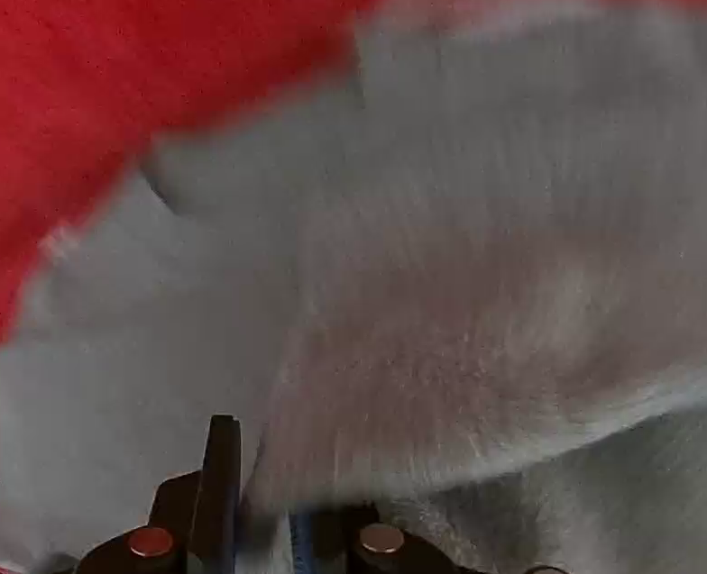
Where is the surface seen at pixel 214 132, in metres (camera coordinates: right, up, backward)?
(-0.058, 0.067, -0.226)

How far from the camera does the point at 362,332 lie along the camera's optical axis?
139 millimetres

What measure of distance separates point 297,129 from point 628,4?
129 mm

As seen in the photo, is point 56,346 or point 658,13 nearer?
point 658,13

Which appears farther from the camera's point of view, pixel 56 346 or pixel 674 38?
pixel 56 346

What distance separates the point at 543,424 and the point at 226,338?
0.100m

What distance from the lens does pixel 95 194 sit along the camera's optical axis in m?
0.265

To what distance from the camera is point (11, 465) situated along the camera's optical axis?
8.42 inches

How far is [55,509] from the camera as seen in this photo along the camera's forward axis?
0.625 feet

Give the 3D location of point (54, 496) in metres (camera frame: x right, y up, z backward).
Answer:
(-0.120, -0.087, -0.193)

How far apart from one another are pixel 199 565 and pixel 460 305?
83mm

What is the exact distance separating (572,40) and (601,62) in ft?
0.040

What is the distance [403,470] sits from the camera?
0.120 meters

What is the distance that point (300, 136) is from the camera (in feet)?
0.657

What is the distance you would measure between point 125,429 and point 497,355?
13.2cm

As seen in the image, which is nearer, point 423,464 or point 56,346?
point 423,464

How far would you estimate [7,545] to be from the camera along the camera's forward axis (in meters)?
0.205

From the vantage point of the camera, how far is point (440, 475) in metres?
0.119

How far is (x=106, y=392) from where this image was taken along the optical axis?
191 mm

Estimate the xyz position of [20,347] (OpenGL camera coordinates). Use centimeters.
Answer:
(-15.8, -2.9, -23.0)

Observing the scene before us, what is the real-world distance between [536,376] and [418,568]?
0.196 feet
